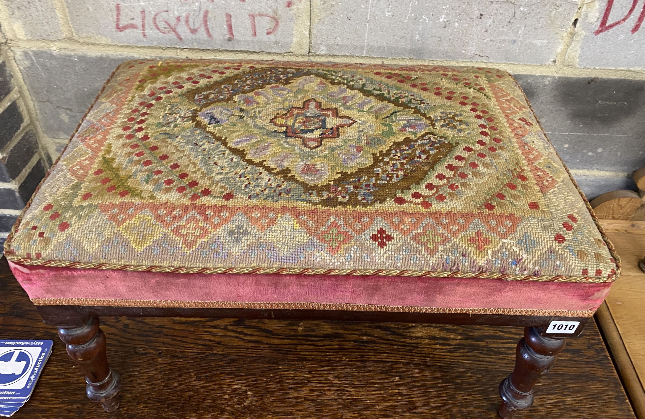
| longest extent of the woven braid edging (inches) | 25 |
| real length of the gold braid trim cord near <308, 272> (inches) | 25 |
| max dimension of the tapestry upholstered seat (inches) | 24 |
